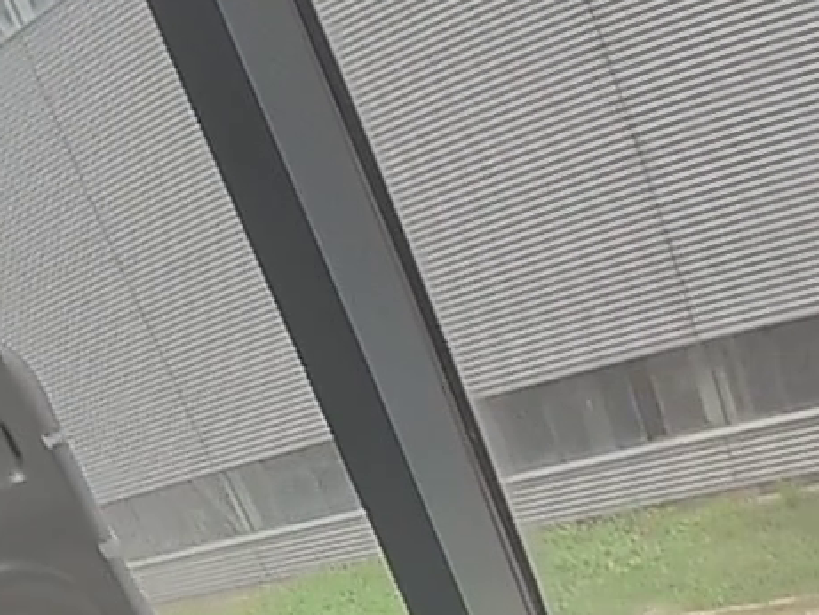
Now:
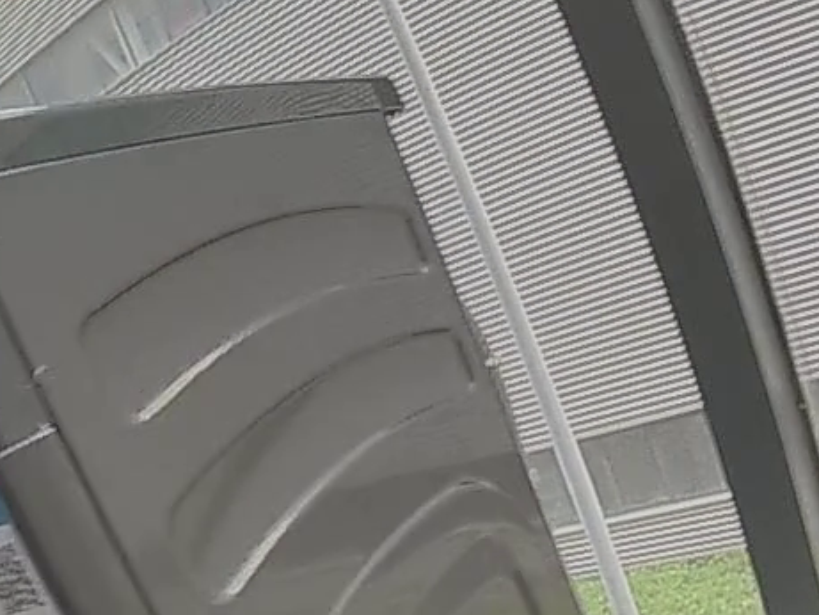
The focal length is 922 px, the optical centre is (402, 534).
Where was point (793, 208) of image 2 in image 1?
[449, 242]
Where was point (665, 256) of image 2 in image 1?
[292, 305]
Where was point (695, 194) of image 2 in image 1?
[314, 244]
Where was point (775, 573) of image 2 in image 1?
[430, 606]
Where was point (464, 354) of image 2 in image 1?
[16, 439]
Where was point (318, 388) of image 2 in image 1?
out of view
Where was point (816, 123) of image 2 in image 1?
[465, 157]
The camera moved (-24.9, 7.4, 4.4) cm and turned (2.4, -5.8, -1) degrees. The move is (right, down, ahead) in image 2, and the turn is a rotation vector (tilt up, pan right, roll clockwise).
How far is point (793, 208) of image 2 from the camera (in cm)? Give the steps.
Same point in image 1: (449, 242)
Lens distortion: too large to triangulate
Depth by eye ≈ 85.2 cm
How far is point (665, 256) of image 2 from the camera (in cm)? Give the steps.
Same point in image 1: (292, 305)
Lens distortion: too large to triangulate
Depth by eye ≈ 79.2 cm
